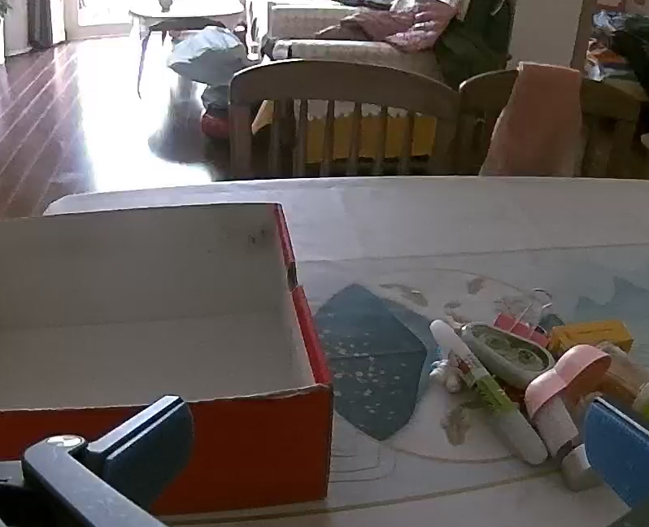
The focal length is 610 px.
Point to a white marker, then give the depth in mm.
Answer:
(482, 390), 432 mm

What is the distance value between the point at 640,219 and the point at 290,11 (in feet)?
7.528

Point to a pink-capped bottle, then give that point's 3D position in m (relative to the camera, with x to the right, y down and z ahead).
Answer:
[559, 398], at (0.165, 0.097, 0.402)

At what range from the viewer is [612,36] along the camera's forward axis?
3.309 metres

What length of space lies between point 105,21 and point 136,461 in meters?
5.230

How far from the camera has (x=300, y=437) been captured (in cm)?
33.7

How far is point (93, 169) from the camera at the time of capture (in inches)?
100.23

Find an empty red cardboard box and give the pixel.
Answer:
(104, 415)

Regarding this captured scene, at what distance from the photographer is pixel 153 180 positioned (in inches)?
97.26

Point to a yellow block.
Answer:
(592, 337)

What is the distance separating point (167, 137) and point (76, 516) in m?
2.943

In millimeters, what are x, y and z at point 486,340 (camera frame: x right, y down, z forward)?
(129, 62, 473)

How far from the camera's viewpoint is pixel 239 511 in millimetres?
368

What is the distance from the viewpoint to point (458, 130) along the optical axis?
1.175 meters

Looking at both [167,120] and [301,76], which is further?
[167,120]

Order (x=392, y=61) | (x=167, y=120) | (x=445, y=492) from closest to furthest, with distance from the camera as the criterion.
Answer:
(x=445, y=492)
(x=392, y=61)
(x=167, y=120)

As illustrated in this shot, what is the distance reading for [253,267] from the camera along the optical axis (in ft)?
1.683

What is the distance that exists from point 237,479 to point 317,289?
254 mm

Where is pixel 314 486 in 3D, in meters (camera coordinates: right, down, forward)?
(-0.009, 0.141, 0.370)

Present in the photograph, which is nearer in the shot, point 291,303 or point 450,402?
point 291,303

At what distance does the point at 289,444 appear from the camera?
0.339 m
